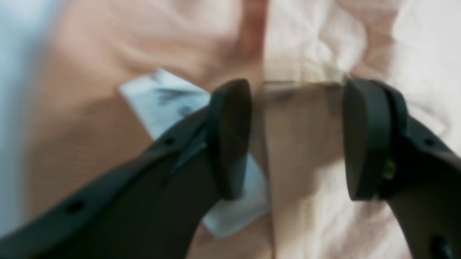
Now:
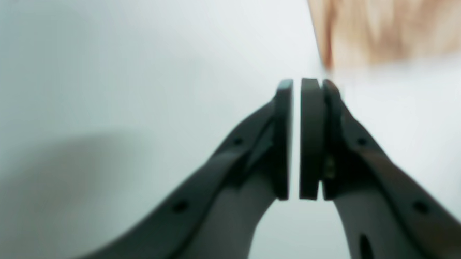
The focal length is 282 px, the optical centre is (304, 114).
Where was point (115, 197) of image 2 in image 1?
out of view
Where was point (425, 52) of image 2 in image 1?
hidden
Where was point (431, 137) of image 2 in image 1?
out of view
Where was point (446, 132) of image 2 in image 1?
out of view
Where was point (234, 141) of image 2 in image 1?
on the gripper
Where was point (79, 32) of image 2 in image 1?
out of view
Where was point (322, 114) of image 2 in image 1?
on the gripper
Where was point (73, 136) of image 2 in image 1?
out of view
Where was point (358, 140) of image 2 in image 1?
on the gripper
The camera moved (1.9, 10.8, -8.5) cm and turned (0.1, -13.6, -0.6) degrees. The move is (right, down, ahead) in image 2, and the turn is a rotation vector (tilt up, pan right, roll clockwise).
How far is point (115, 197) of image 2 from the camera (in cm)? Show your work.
In image 1: out of view, so can't triangulate
Estimated depth ~ 21.4 cm
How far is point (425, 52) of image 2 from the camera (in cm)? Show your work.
In image 1: hidden, so can't triangulate
Estimated depth ~ 22.0 cm
